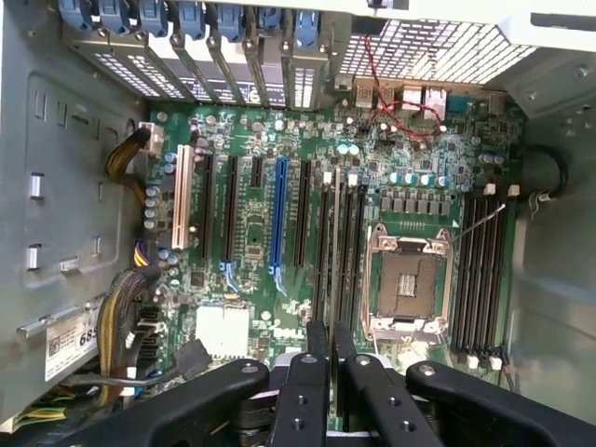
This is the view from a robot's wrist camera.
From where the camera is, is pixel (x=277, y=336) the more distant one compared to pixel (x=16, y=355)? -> yes
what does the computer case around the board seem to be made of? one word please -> metal
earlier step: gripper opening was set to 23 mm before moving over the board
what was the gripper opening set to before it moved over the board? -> it was set to 23 mm.
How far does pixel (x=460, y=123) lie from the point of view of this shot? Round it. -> 12 in
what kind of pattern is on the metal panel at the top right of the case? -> it has a grid of small ventilation holes punched through it.
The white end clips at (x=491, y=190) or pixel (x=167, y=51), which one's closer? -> pixel (x=167, y=51)
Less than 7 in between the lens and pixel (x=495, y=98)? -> no
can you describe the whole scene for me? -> an open computer case is seen from above, with a green motherboard inside that has a cpu socket, memory slots and several expansion slots. bundles of cables run along the left side, and a thin red wire loops near the top. black gripper parts reach in from the bottom edge.
